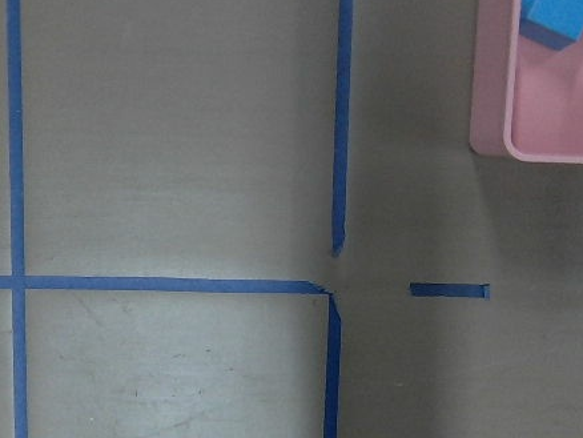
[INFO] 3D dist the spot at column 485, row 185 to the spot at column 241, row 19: 0.217 m
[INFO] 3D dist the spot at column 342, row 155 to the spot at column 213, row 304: 0.149 m
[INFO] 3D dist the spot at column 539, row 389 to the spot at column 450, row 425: 0.074 m
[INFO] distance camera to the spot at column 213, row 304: 0.467 m
